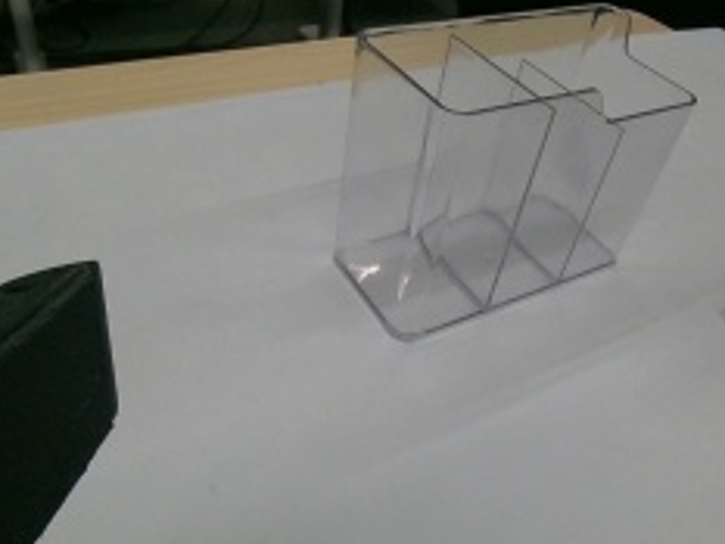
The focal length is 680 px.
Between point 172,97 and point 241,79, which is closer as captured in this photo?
point 172,97

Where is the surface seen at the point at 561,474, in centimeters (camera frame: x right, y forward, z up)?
(6.8, 22.7, -6.9)

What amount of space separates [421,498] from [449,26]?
0.170 metres

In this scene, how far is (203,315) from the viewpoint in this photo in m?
0.265

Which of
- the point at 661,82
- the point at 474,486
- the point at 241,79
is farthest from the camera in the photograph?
the point at 241,79

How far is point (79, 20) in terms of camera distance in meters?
1.829

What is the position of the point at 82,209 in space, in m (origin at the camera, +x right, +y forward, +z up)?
(-0.123, 0.304, 0.027)

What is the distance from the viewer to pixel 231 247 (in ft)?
0.971

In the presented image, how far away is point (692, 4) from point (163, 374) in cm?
112.2

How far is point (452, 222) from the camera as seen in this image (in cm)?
23.1

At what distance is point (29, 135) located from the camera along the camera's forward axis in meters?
0.342

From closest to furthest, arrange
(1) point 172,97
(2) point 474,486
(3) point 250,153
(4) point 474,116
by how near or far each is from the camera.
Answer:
1. (4) point 474,116
2. (2) point 474,486
3. (3) point 250,153
4. (1) point 172,97

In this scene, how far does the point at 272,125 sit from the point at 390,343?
0.166 m

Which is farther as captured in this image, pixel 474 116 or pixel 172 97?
pixel 172 97

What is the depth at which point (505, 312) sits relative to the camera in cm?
28.4

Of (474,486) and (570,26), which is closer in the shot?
(474,486)

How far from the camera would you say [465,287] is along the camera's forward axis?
0.262m

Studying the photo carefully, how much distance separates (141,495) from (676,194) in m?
0.312

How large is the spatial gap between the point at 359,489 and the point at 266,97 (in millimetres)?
255

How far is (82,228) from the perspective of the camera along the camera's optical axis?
0.295 m

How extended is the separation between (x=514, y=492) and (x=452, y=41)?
0.163 m

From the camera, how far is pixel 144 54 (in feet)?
5.683

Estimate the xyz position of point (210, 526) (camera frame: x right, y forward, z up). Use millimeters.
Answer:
(-45, 201, -76)
